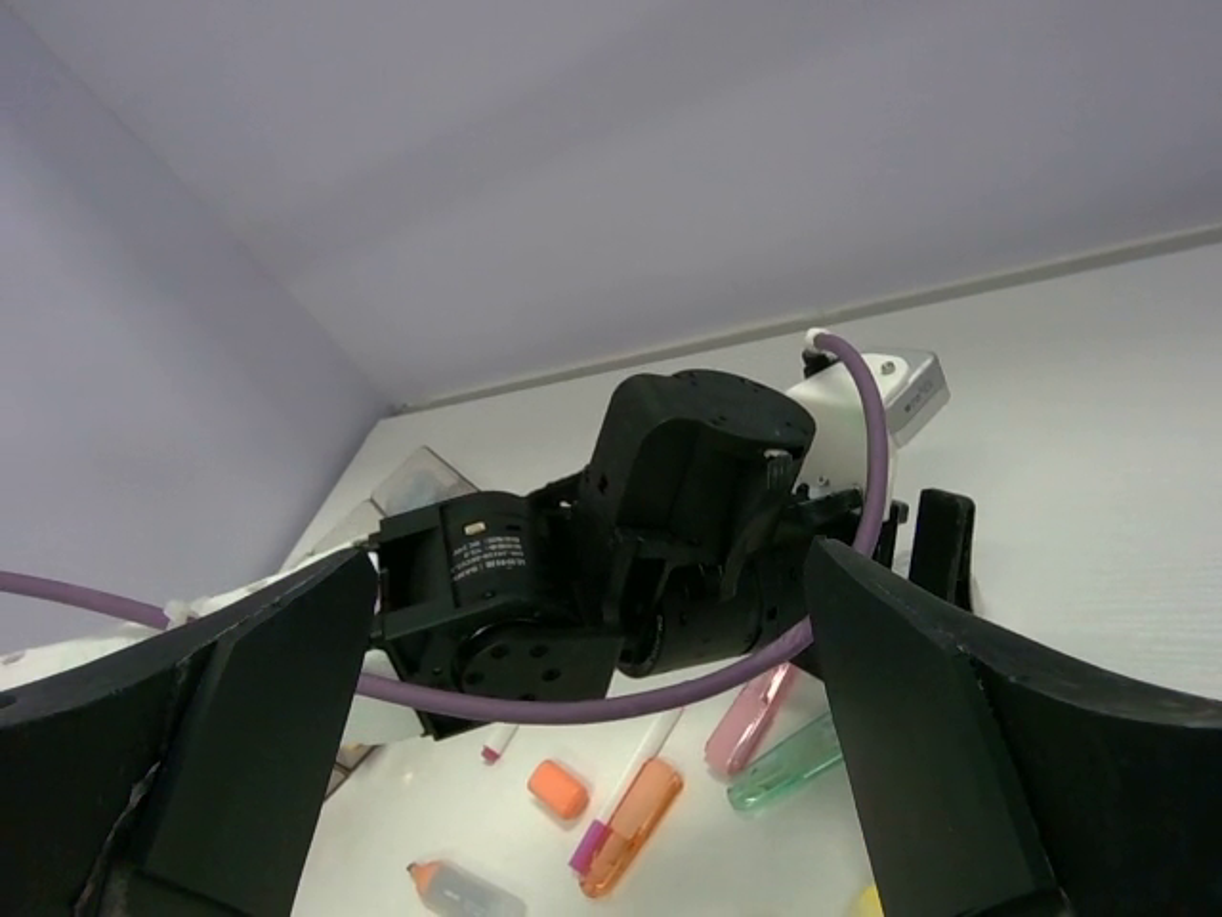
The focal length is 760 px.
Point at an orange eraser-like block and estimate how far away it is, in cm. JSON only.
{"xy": [554, 784], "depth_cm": 47.8}
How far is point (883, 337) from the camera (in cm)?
62.7
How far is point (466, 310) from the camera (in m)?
0.883
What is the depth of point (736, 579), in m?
0.276
